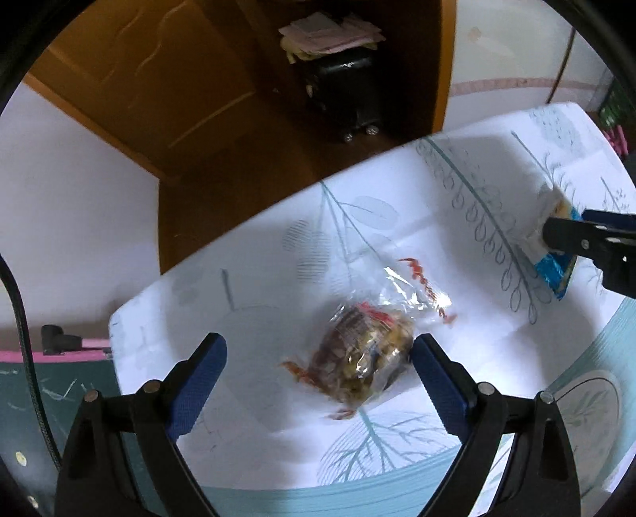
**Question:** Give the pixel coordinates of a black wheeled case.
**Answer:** (350, 92)

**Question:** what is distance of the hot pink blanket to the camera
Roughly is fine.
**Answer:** I don't see any hot pink blanket in this image.

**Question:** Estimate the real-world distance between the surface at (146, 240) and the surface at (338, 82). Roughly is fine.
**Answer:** About 40 inches apart.

